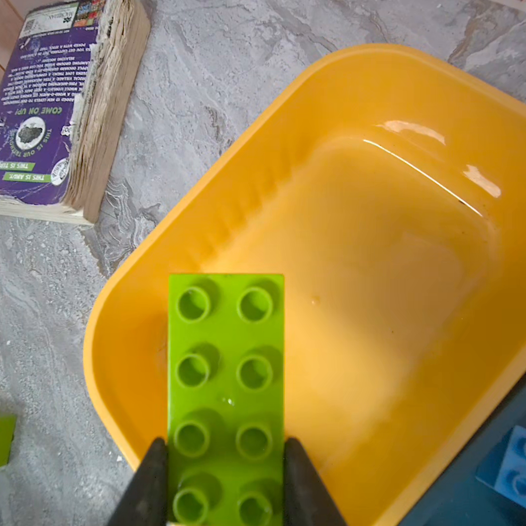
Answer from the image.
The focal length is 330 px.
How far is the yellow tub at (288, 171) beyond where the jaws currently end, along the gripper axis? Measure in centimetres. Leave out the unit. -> 17.5
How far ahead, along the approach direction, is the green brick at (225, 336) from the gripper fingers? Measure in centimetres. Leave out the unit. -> 0.9
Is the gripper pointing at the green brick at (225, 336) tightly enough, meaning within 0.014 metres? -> nope
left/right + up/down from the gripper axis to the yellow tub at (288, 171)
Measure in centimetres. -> right by 4.7, up by 3.8
